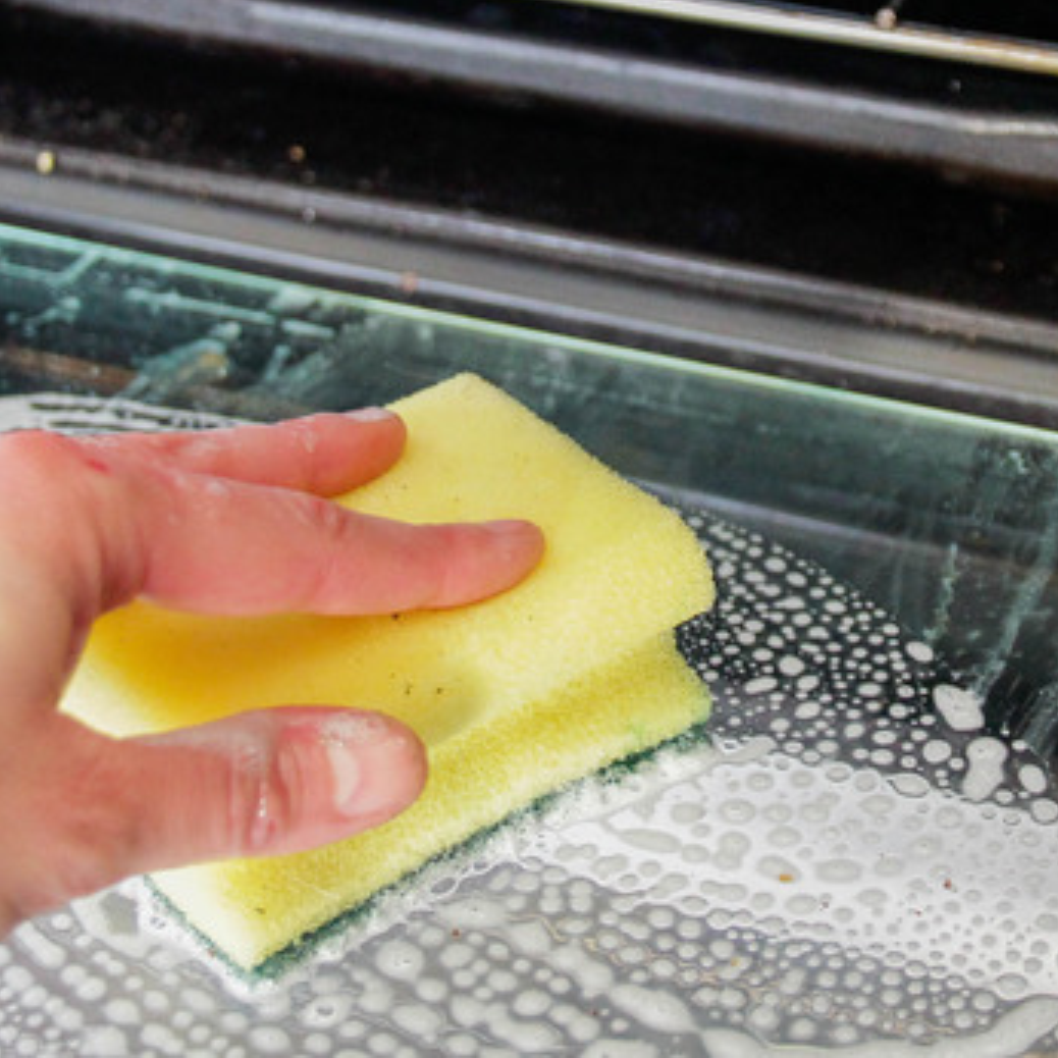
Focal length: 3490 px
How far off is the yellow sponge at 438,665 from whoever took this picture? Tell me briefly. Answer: 0.600 m from the camera.
